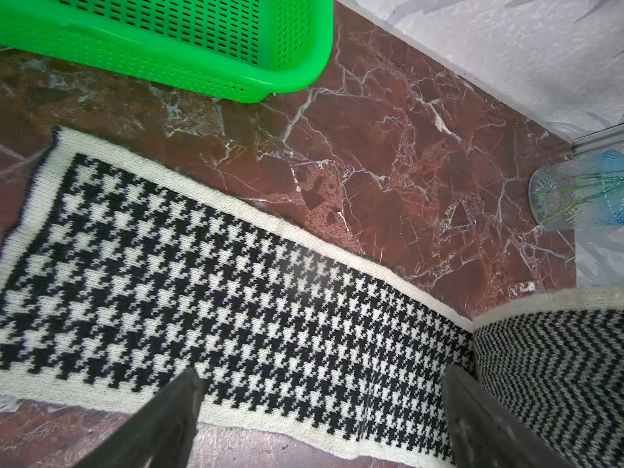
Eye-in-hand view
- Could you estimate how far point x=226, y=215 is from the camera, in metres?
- about 0.275 metres
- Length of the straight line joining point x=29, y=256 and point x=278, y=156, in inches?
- about 9.0 inches
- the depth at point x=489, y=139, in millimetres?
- about 474 millimetres
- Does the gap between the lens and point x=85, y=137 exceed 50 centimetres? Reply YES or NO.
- NO
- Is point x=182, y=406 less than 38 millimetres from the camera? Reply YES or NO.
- NO
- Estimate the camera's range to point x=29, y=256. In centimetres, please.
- about 21.3 centimetres
